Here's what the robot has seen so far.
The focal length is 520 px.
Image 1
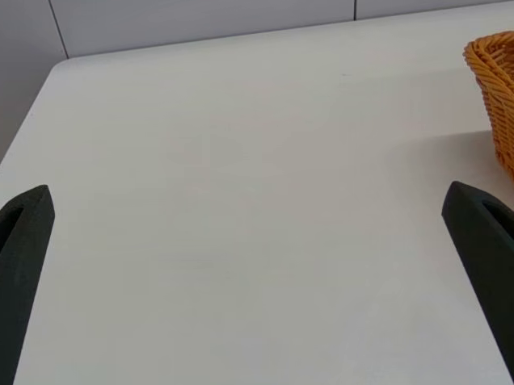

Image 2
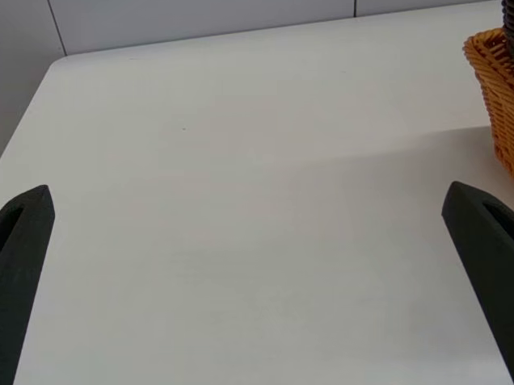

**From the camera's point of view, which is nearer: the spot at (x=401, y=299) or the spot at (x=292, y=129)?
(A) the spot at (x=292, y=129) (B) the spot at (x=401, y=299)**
(B)

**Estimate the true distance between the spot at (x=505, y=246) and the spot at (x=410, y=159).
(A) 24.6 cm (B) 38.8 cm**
(B)

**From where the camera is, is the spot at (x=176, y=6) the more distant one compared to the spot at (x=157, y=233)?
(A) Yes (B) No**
(A)

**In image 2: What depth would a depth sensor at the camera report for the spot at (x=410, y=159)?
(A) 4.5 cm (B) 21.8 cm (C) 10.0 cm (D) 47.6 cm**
(D)

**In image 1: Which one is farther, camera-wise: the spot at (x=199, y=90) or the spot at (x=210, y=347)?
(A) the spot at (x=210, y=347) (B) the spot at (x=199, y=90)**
(B)

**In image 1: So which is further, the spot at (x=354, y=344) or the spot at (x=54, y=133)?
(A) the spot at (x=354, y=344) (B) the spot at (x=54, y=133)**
(B)

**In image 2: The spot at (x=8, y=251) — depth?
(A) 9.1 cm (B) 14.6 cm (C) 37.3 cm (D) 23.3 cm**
(A)

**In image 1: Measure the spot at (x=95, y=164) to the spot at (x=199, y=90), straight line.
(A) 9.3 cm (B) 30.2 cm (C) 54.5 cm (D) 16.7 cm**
(D)

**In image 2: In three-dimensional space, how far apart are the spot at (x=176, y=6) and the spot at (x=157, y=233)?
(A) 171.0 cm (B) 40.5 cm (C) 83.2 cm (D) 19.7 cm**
(B)

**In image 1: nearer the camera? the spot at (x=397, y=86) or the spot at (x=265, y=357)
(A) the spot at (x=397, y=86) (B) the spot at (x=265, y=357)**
(B)

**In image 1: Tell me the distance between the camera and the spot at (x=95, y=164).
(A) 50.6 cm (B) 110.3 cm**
(A)

